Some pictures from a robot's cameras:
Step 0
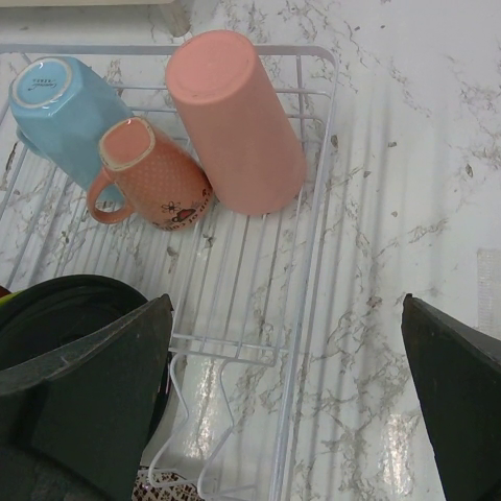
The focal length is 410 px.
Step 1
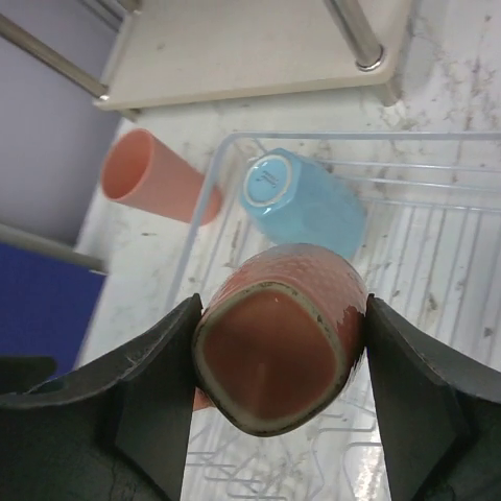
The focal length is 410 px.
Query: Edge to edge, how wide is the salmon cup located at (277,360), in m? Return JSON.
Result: {"result_m": 0.067}
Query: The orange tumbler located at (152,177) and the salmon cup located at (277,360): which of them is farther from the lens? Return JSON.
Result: {"result": "orange tumbler"}
